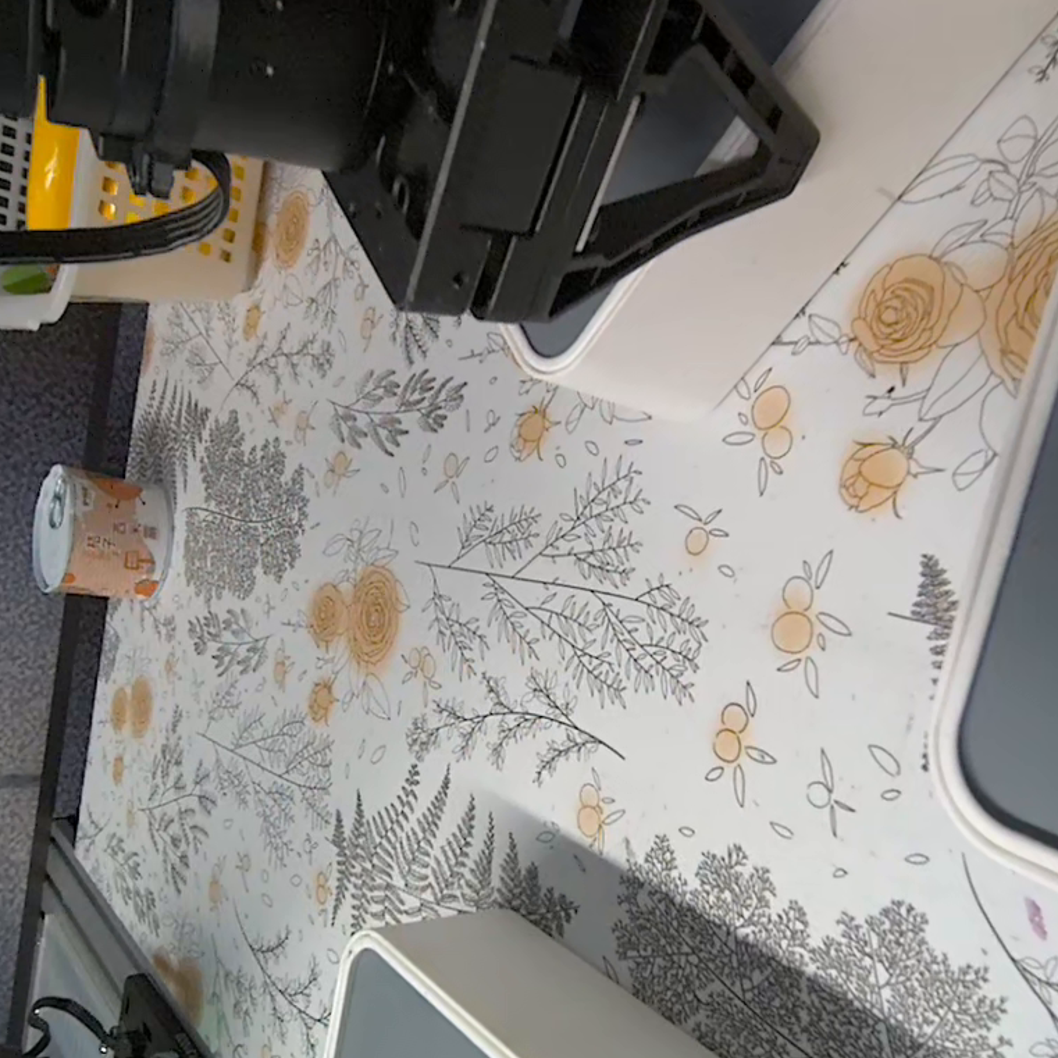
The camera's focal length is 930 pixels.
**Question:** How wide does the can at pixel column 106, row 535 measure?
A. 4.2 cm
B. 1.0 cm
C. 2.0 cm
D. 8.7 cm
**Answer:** D

